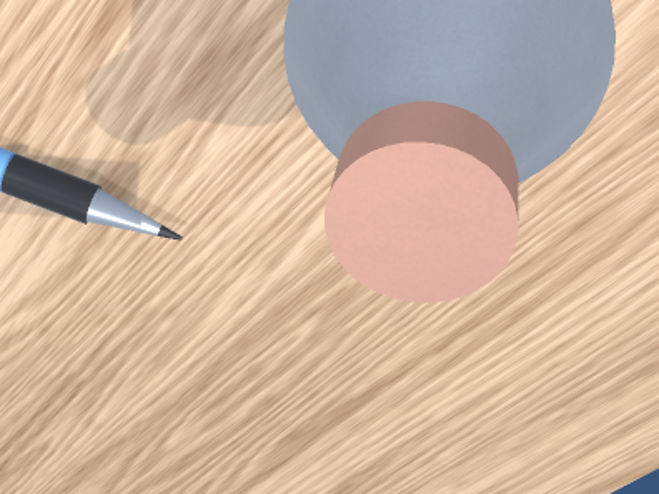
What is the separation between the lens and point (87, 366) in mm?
476

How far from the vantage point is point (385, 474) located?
488 mm

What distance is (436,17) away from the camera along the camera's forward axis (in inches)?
6.52

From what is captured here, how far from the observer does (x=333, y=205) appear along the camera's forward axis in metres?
0.149

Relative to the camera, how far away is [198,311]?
443mm

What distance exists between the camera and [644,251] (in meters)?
0.387

